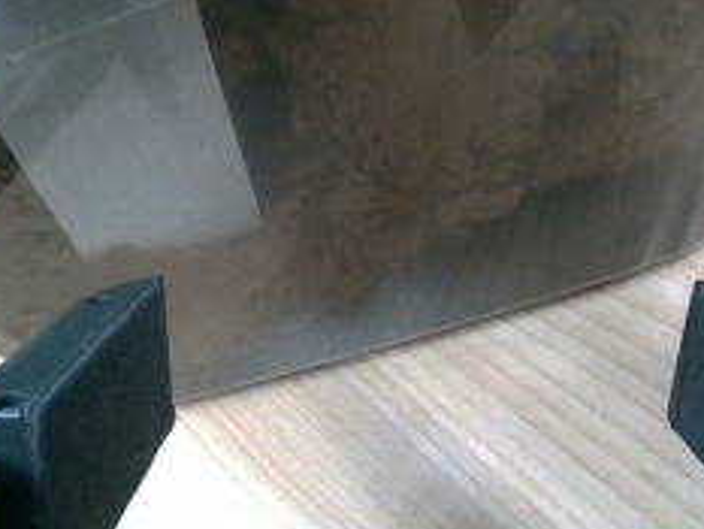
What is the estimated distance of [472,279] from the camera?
0.534ft

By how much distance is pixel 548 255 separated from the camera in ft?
0.52

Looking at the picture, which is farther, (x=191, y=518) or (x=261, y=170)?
(x=191, y=518)

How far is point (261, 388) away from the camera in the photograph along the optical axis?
0.19 meters

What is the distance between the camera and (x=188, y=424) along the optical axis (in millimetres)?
186

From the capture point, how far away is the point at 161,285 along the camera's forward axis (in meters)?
0.10

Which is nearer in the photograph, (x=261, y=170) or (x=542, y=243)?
(x=261, y=170)

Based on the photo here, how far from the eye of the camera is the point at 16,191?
0.10m

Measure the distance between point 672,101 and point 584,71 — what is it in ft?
0.07

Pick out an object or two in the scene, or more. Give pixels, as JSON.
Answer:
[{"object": "clear smoky wall", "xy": [321, 152]}]

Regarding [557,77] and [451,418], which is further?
[451,418]

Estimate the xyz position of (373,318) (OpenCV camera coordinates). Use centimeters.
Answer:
(0.5, 1.4, 16.9)

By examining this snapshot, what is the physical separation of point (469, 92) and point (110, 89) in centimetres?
5.6

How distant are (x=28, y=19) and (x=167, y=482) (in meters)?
0.13

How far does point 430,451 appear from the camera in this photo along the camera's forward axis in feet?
0.53

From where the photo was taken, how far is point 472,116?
0.12 m

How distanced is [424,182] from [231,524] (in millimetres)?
99

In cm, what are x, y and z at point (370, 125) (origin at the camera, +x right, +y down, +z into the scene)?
(0.3, -2.4, 11.3)
